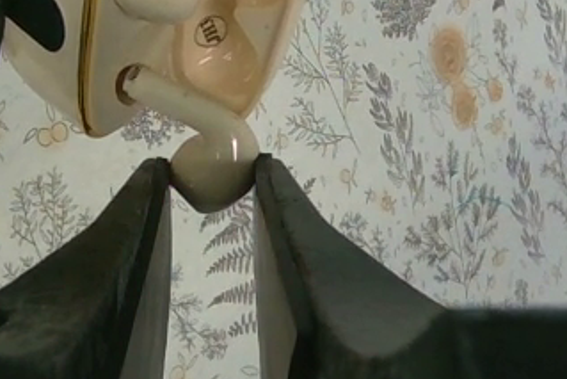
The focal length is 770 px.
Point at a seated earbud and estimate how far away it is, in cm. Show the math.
Location: (215, 155)
Edge pixels: (165, 77), (235, 199)
Span in pixels = sqrt((235 - 165)**2 + (199 - 77)**2) = 141 px
Physical span ~ 2.6 cm
Depth = focal length * physical span / span in pixels = 770 * 2.6 / 141 = 14.2 cm
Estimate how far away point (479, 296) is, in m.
0.562
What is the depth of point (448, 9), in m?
0.548
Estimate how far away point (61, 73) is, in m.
0.130
